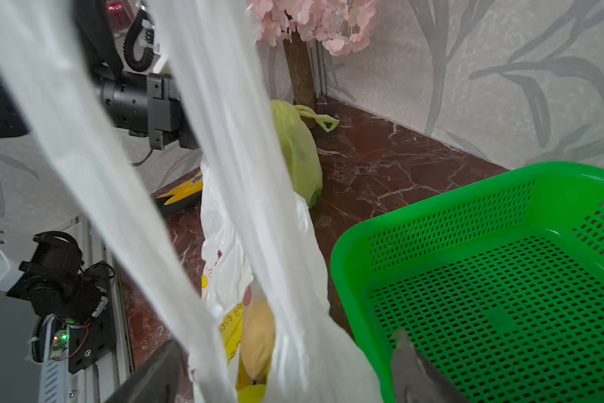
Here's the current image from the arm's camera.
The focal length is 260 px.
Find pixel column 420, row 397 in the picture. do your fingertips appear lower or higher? higher
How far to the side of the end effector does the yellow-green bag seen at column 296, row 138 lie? 0.7 in to the right
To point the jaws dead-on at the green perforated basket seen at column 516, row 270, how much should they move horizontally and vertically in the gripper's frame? 12.7 in to the right; 6.1 in down
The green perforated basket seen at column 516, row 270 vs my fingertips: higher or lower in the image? higher
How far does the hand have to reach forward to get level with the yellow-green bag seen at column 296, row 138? around 15.7 in
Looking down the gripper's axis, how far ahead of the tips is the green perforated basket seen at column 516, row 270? around 8.9 in
